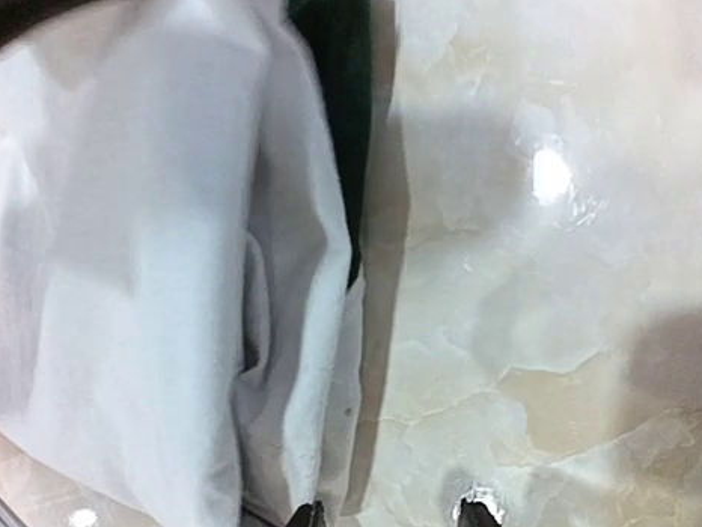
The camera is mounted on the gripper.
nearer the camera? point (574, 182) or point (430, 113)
point (574, 182)

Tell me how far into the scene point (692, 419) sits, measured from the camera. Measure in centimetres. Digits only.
11.3

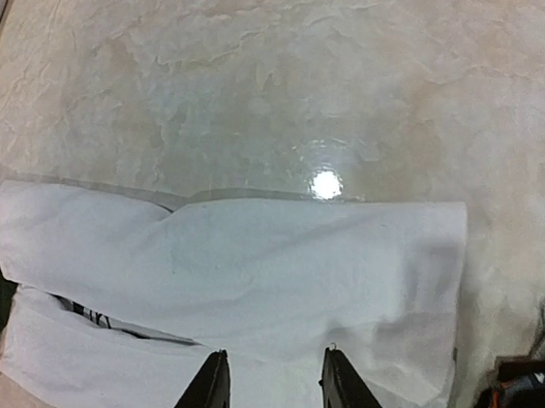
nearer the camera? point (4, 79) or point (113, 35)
point (113, 35)

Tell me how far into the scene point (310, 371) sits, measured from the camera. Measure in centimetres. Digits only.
22.2

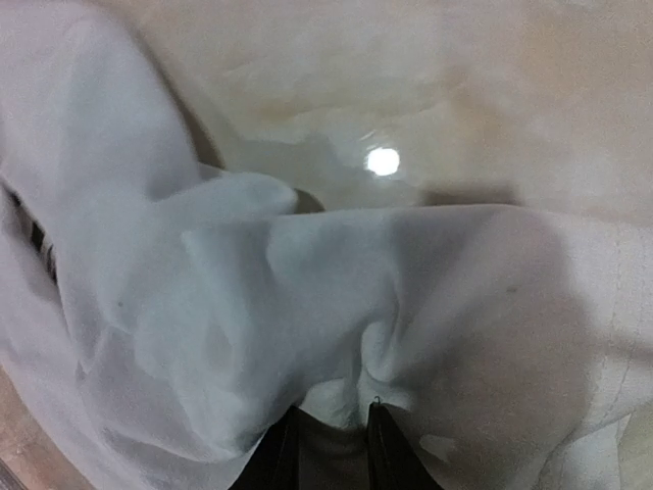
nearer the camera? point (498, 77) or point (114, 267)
point (498, 77)

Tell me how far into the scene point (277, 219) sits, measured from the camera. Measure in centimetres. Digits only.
9.6

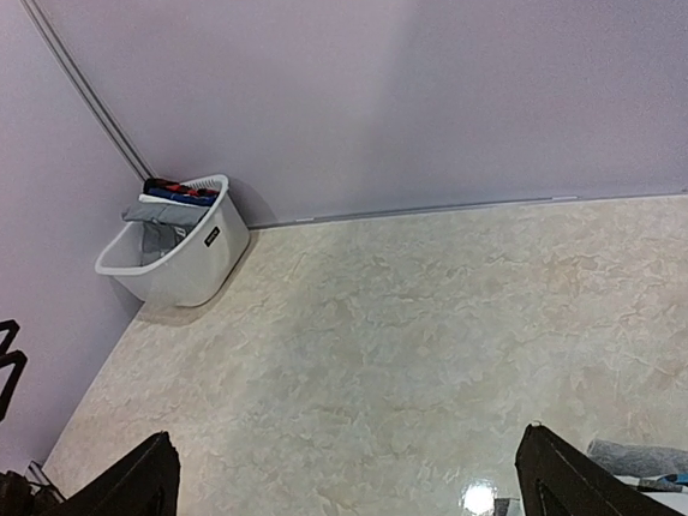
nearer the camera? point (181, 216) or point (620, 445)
point (620, 445)

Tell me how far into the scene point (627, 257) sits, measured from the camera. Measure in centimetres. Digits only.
46.2

